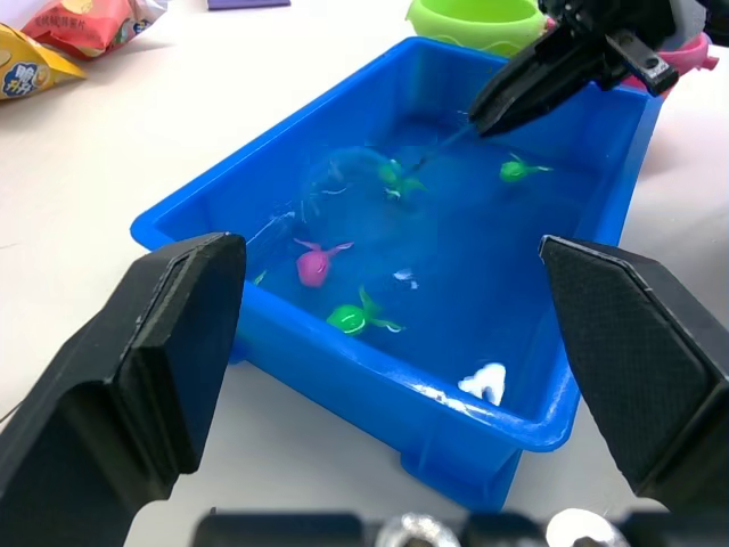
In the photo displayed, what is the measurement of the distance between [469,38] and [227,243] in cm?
33.3

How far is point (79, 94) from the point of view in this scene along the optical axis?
0.440m

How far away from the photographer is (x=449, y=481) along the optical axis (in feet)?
0.579

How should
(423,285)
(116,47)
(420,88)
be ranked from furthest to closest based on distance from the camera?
(116,47) → (420,88) → (423,285)

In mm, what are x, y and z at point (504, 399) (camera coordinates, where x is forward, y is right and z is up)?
(205, 66, -59)

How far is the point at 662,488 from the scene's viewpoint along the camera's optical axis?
65 mm

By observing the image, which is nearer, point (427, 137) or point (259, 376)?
point (259, 376)

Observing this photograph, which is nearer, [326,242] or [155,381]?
[155,381]

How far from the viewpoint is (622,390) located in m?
0.071

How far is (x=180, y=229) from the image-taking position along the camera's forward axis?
21.2cm

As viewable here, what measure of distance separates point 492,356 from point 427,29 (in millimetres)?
271

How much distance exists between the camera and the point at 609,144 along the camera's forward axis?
0.305 meters

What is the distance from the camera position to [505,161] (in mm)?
336

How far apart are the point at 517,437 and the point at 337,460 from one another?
0.089m

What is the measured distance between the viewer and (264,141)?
0.244 metres

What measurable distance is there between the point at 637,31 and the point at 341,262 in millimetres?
192

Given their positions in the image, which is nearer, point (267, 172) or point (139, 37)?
point (267, 172)

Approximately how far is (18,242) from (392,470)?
0.891ft

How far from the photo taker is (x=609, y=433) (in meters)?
0.076

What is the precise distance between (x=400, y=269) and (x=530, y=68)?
134 mm

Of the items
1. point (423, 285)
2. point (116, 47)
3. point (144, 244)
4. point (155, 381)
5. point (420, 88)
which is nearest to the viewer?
point (155, 381)

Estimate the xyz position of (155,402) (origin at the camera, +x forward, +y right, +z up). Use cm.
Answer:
(6.1, -2.9, -1.8)

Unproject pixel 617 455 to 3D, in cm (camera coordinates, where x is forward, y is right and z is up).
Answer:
(7.3, 4.3, -3.1)
